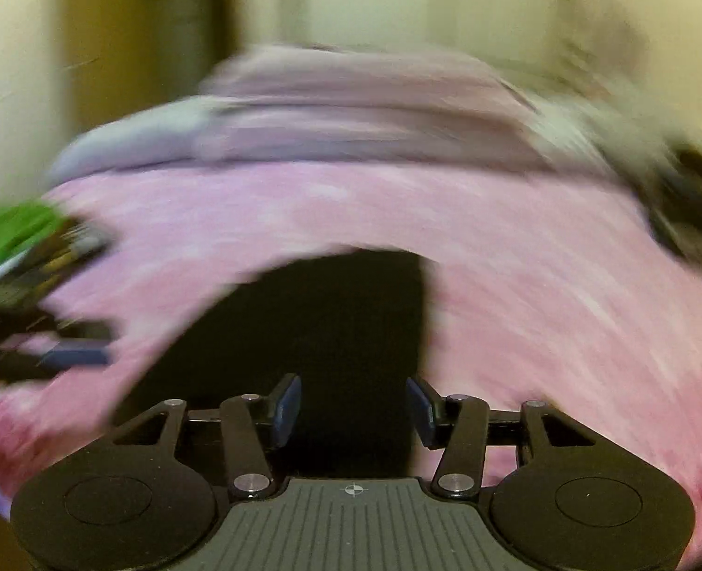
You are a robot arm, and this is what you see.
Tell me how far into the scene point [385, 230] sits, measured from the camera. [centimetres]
Estimated at 53.5 centimetres.
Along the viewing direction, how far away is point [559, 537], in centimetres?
I'd estimate 3.6 centimetres.
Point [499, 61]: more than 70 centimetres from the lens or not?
yes
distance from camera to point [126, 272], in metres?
The camera is 0.457 metres from point [126, 272].
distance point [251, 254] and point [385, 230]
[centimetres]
I get 20.7 centimetres.
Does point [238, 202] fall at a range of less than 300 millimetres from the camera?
no
